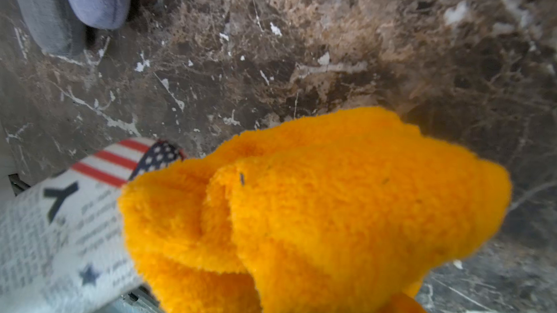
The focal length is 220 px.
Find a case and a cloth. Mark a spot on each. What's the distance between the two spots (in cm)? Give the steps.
Case: pixel (50, 232), depth ≈ 9.3 cm
Cloth: pixel (333, 214), depth ≈ 6.4 cm
Difference across the image ≈ 11.5 cm
Depth difference = 9.3 − 6.4 = 2.9 cm
Distance = √(difference across the image² + depth difference²) = √(11.5² + 2.9²) = 11.9 cm
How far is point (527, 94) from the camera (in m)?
0.091
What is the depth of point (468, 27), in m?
0.095
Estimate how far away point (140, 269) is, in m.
0.080
